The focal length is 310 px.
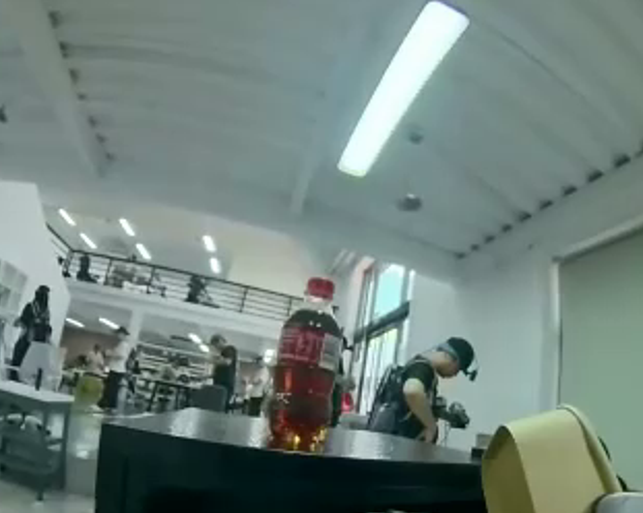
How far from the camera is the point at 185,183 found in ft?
9.306

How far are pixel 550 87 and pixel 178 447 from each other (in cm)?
210.0

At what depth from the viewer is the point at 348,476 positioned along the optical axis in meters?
0.183

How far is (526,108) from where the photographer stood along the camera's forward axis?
1.606 metres

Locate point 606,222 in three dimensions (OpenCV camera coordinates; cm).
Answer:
(189.2, -37.7, 169.0)

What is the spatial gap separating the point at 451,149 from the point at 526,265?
113.3cm

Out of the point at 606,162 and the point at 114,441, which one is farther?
the point at 606,162

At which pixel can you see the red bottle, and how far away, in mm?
(307, 367), 263 mm

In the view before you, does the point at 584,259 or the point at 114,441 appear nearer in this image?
the point at 114,441

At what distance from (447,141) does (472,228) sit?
1.031m

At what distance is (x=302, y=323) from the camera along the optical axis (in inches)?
11.26

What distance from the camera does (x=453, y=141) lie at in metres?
1.995

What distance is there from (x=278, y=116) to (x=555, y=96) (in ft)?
5.419

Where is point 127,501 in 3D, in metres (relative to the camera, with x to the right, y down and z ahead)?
(-0.135, 0.144, 0.148)

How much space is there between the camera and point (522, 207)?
7.607 feet

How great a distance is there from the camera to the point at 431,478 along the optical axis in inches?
7.63

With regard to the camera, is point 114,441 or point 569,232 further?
point 569,232

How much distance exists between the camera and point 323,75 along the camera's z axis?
180.8 cm
